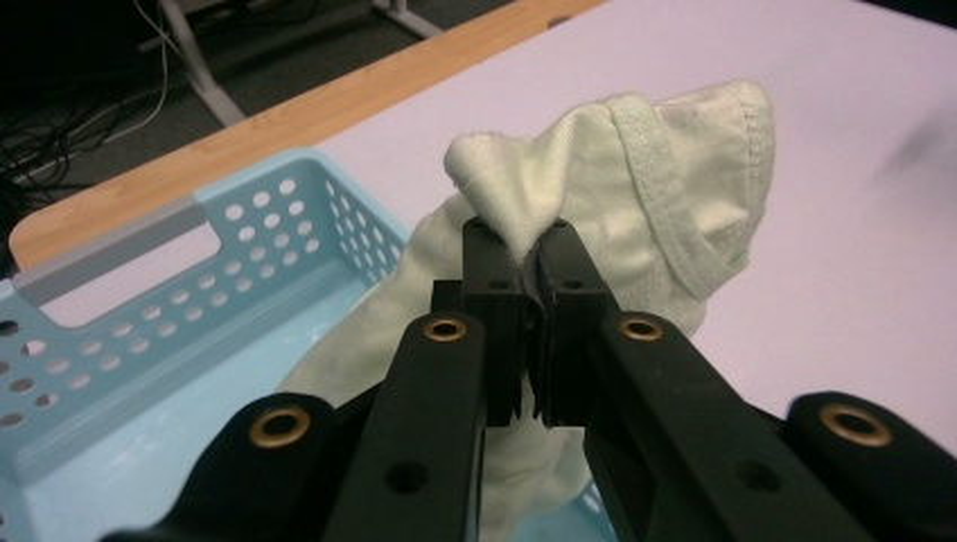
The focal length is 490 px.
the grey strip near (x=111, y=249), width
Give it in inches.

0.6in

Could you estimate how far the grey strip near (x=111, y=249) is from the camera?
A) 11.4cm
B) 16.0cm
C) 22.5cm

C

